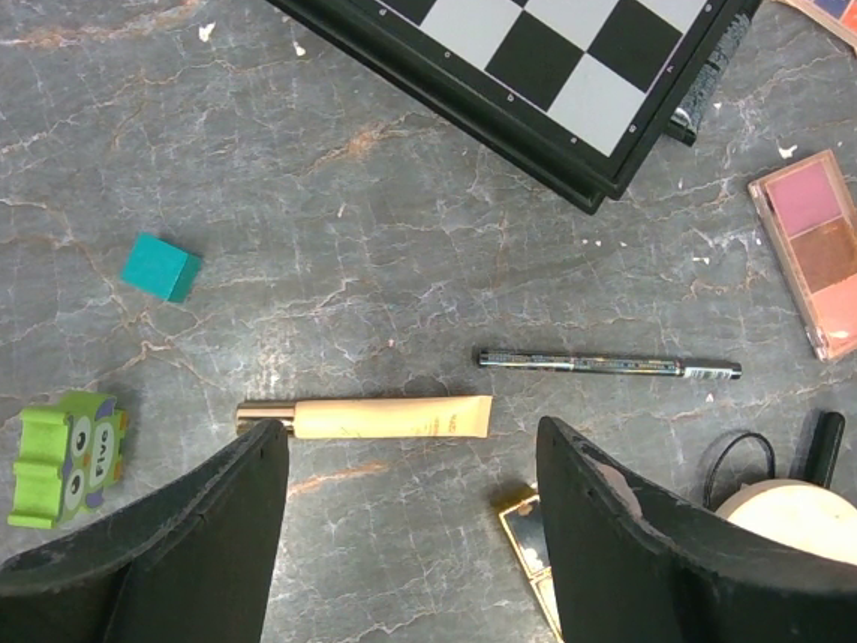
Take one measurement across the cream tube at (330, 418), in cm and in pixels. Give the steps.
Real span ≈ 12.7 cm
Opposite edges: (237, 420), (489, 416)
Span in the image = √((489 − 237)² + (420 − 416)²) = 252 px
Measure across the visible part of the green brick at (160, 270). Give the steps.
Real span ≈ 2.5 cm
Opposite edges: (150, 293), (172, 245)
Span in the image = √((172 − 150)² + (293 − 245)²) = 53 px
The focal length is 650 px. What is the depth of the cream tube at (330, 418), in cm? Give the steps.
Distance from the camera = focal length × real span ÷ span in the image = 650 × 12.7 ÷ 252 = 32.8 cm
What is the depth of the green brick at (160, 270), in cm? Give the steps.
Distance from the camera = focal length × real span ÷ span in the image = 650 × 2.5 ÷ 53 = 30.7 cm
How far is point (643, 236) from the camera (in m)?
0.346
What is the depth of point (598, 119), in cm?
30.5
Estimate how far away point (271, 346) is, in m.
0.332
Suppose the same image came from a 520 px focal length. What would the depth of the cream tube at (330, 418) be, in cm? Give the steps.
Distance from the camera = focal length × real span ÷ span in the image = 520 × 12.7 ÷ 252 = 26.2 cm
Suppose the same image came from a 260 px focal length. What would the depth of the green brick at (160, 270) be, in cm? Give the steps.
Distance from the camera = focal length × real span ÷ span in the image = 260 × 2.5 ÷ 53 = 12.3 cm
